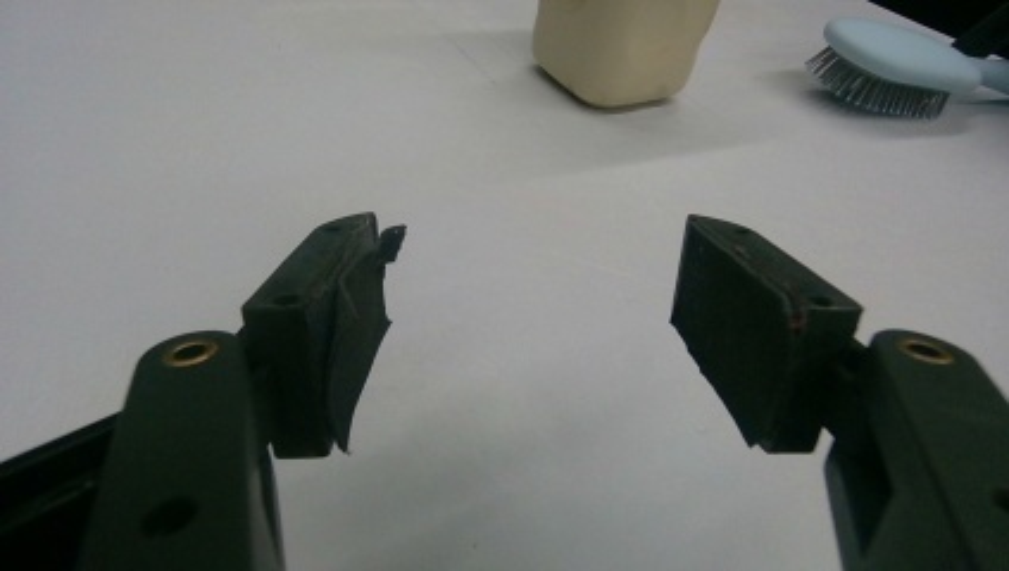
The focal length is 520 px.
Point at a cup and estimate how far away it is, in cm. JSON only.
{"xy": [624, 46], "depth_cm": 27.0}
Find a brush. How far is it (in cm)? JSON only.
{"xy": [888, 65], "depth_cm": 31.9}
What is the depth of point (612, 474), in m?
0.145
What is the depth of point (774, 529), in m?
0.141
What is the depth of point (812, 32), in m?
0.481
